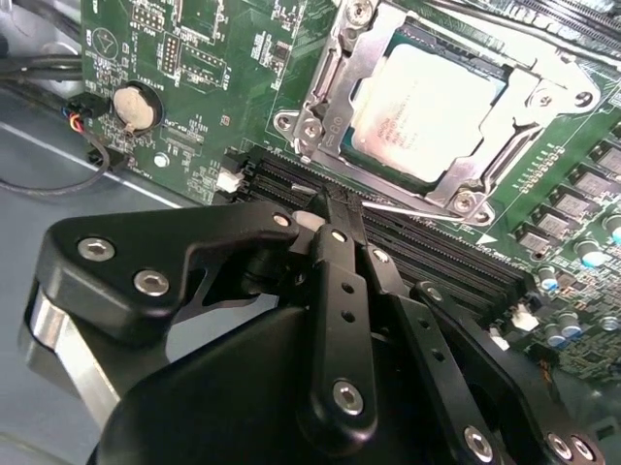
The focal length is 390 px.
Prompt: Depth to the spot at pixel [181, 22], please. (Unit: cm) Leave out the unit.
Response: 15.0

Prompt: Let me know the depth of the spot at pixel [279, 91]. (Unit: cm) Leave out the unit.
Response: 15.7

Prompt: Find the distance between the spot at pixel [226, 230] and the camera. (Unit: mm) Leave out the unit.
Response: 94

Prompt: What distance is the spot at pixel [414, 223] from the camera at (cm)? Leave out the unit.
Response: 17.6

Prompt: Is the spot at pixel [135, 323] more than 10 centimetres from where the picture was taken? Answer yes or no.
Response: No

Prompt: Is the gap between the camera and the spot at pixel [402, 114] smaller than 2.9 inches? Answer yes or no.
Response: No

